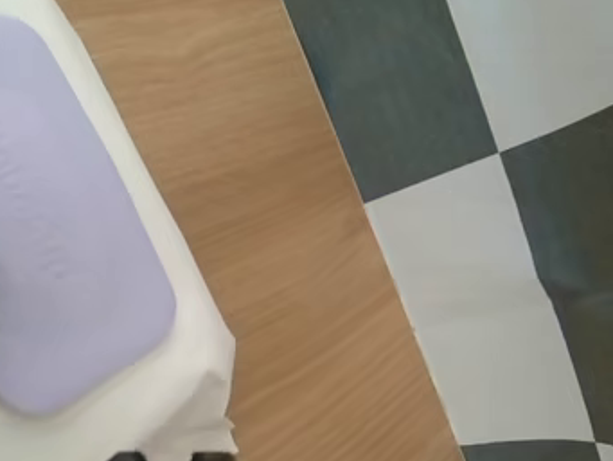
Work out which of the surface at [515, 171] and the surface at [198, 445] is closer to the camera.
The surface at [198, 445] is nearer the lens.
Can you tell how far the surface at [470, 337] is from the camera?
Close to 38.6 centimeters.
Say the depth of the surface at [153, 2].
Roughly 32.9 centimeters from the viewpoint.
So is the surface at [53, 159] further from the camera than 30 centimeters, would you say?
no
dist the surface at [53, 159] to the surface at [153, 2]?
Best guess: 16.0 centimeters.
